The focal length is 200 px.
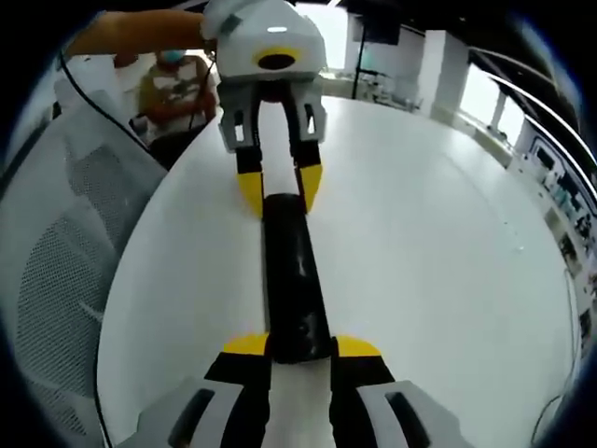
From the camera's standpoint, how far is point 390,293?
146 millimetres

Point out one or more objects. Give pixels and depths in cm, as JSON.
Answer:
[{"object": "black remote", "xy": [291, 280], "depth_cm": 13.4}]

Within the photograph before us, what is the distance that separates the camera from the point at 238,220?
0.617 ft

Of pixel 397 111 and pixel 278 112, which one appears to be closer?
pixel 278 112

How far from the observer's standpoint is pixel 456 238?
187mm

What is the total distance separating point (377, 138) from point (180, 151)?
0.916m

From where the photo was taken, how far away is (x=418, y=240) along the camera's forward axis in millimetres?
183

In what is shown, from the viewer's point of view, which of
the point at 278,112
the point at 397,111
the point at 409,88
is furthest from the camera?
the point at 409,88

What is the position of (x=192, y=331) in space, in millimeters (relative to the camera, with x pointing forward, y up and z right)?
(119, -68, -80)

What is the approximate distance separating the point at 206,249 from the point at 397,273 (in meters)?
0.173

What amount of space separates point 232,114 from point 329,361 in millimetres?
202

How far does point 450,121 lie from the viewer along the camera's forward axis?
2.200m

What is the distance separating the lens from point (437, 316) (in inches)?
5.16

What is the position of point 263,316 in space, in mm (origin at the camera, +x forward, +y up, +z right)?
(132, -55, -26)

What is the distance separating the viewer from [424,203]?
0.731ft

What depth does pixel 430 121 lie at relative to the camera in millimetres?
602

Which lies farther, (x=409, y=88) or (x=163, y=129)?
(x=409, y=88)

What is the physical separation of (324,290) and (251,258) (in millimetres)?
66
